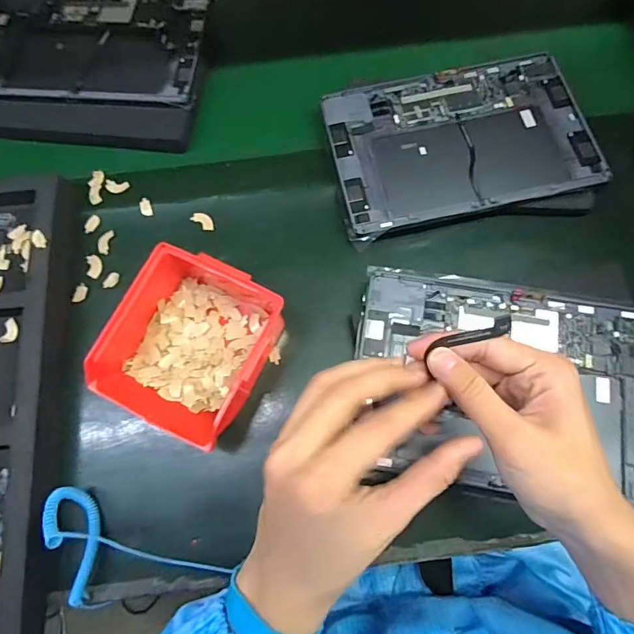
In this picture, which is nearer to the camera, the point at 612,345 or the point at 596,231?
the point at 612,345

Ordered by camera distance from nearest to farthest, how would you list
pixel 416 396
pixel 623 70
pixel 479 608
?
1. pixel 416 396
2. pixel 479 608
3. pixel 623 70

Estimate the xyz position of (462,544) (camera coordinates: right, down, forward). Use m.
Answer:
(0.119, 0.185, 0.374)

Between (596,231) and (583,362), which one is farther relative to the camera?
(596,231)

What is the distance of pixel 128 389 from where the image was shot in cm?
38.9

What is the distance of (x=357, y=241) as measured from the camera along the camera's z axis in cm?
42.6

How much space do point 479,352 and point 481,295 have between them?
0.148 metres

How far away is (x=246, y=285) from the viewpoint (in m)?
0.374

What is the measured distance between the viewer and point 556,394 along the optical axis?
0.829 feet

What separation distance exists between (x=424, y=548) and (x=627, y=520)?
173 mm

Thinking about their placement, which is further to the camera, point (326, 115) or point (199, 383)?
point (326, 115)

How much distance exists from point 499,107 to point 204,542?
1.643 feet

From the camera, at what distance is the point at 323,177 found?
48.2cm

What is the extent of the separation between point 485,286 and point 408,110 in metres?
0.204

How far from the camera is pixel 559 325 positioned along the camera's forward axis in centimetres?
39.3

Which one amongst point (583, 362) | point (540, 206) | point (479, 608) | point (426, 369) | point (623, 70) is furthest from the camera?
point (623, 70)

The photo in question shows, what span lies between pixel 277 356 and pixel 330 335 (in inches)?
2.08

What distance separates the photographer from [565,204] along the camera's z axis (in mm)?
433

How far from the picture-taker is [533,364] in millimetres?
259

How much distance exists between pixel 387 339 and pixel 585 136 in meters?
0.292

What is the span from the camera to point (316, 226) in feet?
1.499

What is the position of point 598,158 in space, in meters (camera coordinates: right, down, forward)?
(0.275, -0.155, 0.432)

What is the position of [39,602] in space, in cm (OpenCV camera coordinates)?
(-21.6, 22.1, 36.4)
